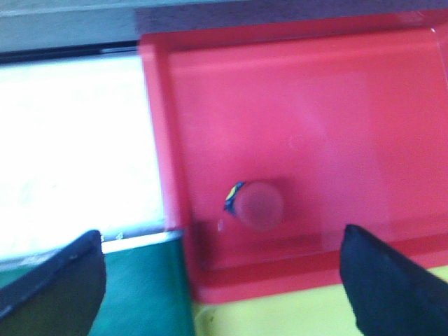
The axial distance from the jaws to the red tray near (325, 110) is 9.6 inches.
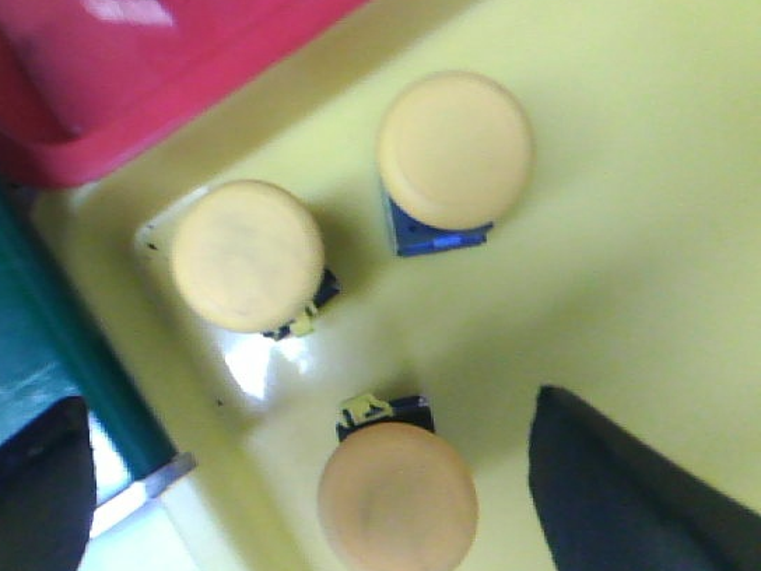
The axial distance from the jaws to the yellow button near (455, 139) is 2.7 inches.
